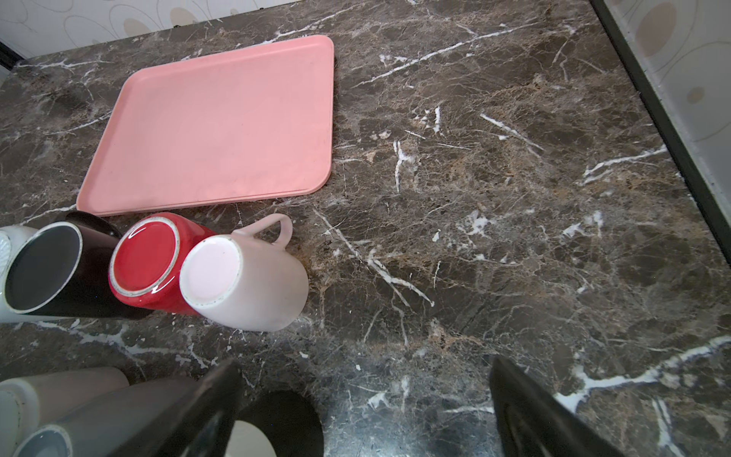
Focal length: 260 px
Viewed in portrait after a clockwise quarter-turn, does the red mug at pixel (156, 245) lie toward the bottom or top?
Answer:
Top.
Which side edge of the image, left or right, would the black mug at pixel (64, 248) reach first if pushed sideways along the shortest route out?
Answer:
Left.
